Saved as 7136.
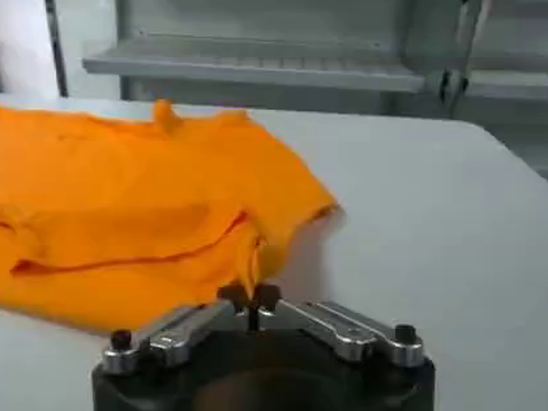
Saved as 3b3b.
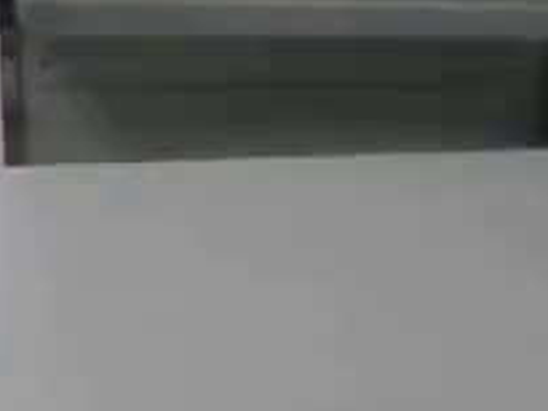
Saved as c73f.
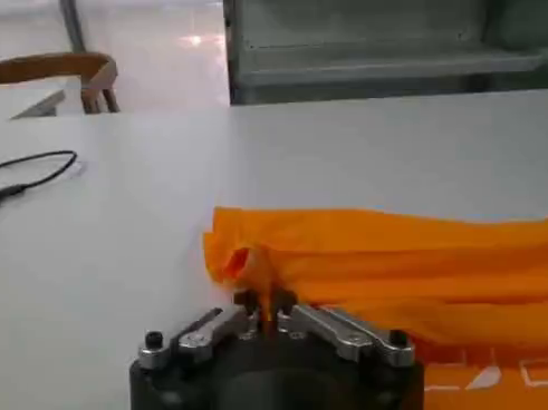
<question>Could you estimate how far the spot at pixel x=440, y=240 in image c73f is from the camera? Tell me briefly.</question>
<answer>The spot at pixel x=440, y=240 in image c73f sits about 258 mm away.</answer>
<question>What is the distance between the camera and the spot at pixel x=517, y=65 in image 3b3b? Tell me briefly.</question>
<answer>Around 1512 mm.</answer>
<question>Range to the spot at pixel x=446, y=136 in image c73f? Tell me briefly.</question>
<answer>That's 451 mm.</answer>
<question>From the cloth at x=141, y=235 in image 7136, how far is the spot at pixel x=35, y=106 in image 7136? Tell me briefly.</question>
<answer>Around 389 mm, point to point.</answer>
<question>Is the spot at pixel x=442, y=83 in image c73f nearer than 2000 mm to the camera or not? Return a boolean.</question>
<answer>true</answer>
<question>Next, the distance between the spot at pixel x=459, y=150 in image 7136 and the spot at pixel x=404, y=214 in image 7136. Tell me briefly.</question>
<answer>Somewhere around 192 mm.</answer>
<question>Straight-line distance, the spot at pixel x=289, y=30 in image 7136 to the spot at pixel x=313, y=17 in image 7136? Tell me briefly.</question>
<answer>Around 84 mm, point to point.</answer>
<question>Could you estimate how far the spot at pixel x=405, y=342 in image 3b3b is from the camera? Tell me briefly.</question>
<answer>Roughly 315 mm.</answer>
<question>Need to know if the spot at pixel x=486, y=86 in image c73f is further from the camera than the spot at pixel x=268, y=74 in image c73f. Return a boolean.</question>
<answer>true</answer>
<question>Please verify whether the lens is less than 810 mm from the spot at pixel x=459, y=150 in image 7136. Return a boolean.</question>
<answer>true</answer>
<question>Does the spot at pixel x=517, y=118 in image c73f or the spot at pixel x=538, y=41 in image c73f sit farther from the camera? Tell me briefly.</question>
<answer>That's the spot at pixel x=538, y=41 in image c73f.</answer>
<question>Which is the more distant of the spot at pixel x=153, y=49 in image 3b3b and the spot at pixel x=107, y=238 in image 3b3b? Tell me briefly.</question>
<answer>The spot at pixel x=153, y=49 in image 3b3b is further away.</answer>
